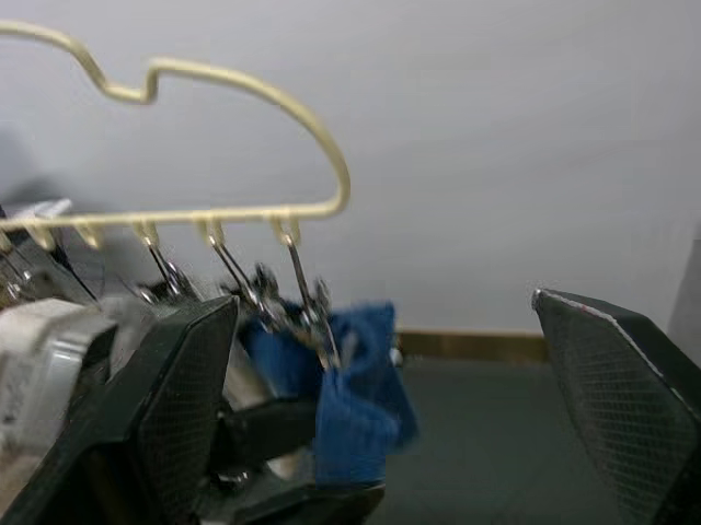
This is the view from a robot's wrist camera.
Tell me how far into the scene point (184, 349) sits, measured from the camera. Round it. ~3in.
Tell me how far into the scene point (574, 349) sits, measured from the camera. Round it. ~3in.
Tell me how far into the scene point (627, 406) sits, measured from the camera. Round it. ~3in.
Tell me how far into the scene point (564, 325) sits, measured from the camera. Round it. ~4in.
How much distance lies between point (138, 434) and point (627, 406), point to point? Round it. ~3in.
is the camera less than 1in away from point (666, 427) No.
